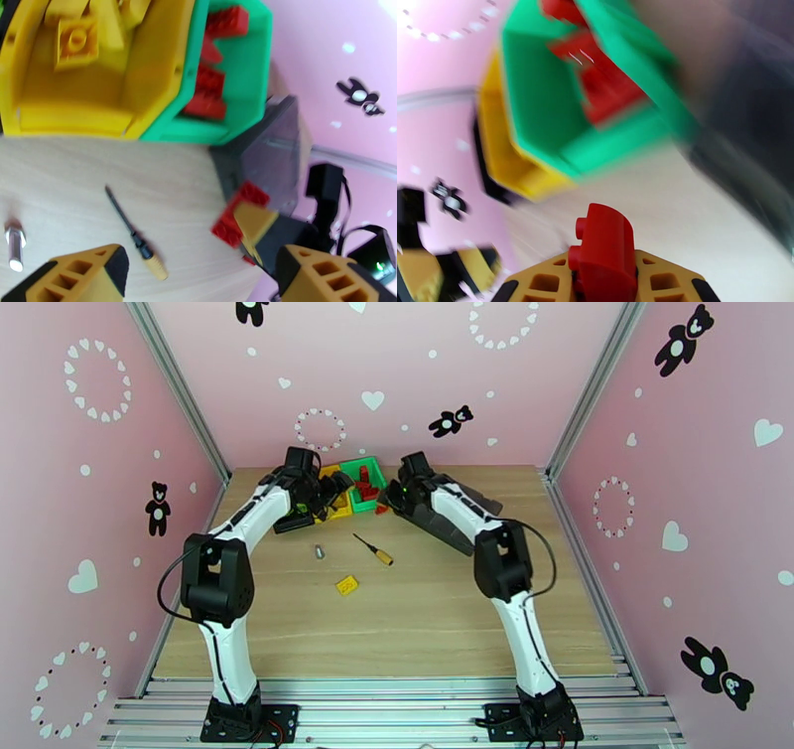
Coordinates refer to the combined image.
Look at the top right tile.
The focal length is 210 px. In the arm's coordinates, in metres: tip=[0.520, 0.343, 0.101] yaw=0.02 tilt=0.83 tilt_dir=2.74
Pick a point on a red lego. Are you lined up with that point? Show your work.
Red lego: pixel (605, 244)
Where the gripper would land if lowered vertically: (685, 204)
Error right in the picture: about 0.017 m (measured in the arm's xy plane; from this camera angle, the point appears left of the landing spot)
Error up in the picture: about 0.026 m (measured in the arm's xy plane; from this camera angle, the point appears below the landing spot)
Picture right, in the arm's axes = (cos(yaw), sin(yaw)) = (cos(0.02), sin(0.02)) = (1.000, 0.020)
Picture up, in the arm's axes = (-sin(yaw), cos(yaw)) = (-0.020, 1.000)
Move = error right * picture right + error up * picture up = 0.017 * (1.000, 0.020) + 0.026 * (-0.020, 1.000) = (0.016, 0.026) m
Target = tip + move = (0.520, 0.343) + (0.016, 0.026) = (0.536, 0.369) m
Distance to move = sqrt(0.016^2 + 0.026^2) = 0.031 m
Lined up (within 0.02 m)? 0.031 >= 0.02, so no
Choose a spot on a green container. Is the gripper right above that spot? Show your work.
Green container: pixel (546, 100)
Where the gripper would land if lowered vertically: (685, 204)
Error right in the picture: about -0.112 m
Error up in the picture: about 0.084 m
Picture right, in the arm's axes = (cos(yaw), sin(yaw)) = (cos(0.02), sin(0.02)) = (1.000, 0.020)
Picture up, in the arm's axes = (-sin(yaw), cos(yaw)) = (-0.020, 1.000)
Move = error right * picture right + error up * picture up = -0.112 * (1.000, 0.020) + 0.084 * (-0.020, 1.000) = (-0.114, 0.082) m
Target = tip + move = (0.520, 0.343) + (-0.114, 0.082) = (0.406, 0.425) m
Distance to move = sqrt((-0.114)^2 + 0.082^2) = 0.140 m
Lined up (within 0.02 m)? 0.140 >= 0.02, so no
